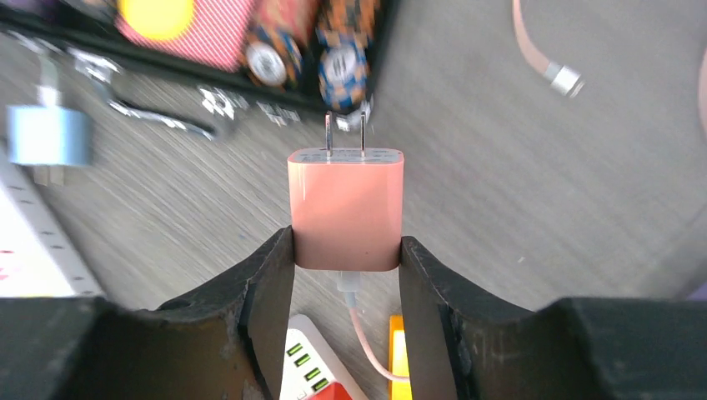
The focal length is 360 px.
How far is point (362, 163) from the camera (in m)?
0.125
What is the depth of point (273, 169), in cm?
28.6
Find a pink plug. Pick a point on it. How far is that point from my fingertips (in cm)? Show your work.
Where the fingertips would meet: at (348, 241), depth ~ 14.9 cm
Pink plug: at (346, 208), depth ~ 12.8 cm
Forward = object depth - fingertip depth = 12.8 - 14.9 = -2.1 cm
Right of the fingertips ~ 0.0 cm
Down from the fingertips ~ -1.4 cm
Total distance = sqrt(forward**2 + right**2 + down**2) = sqrt((-2.1)**2 + 0.0**2 + (-1.4)**2) = 2.5 cm
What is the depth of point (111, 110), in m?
0.287
